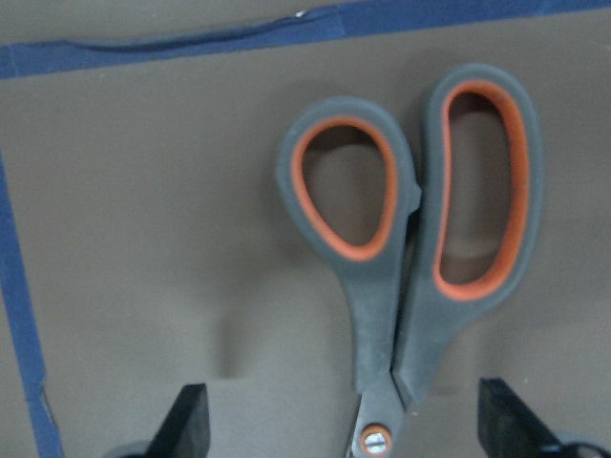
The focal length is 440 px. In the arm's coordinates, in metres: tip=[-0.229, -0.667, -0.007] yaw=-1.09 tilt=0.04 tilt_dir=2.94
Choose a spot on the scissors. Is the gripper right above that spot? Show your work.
Scissors: at (402, 334)
Going straight down, the gripper lands at: (340, 390)
Error right in the image ≈ 0.019 m
Error up in the image ≈ 0.027 m
Image right, in the arm's axes = (cos(yaw), sin(yaw)) = (cos(-1.09), sin(-1.09)) = (0.462, -0.887)
Image up, in the arm's axes = (-sin(yaw), cos(yaw)) = (0.887, 0.462)
Move = error right × image right + error up × image up = 0.019 × (0.462, -0.887) + 0.027 × (0.887, 0.462) = (0.033, -0.004) m
Target = tip + move = (-0.229, -0.667) + (0.033, -0.004) = (-0.196, -0.671) m
Distance to move = √(0.033² + (-0.004)²) = 0.033 m
Lined up (within 0.02 m)? 0.033 ≥ 0.02, so no
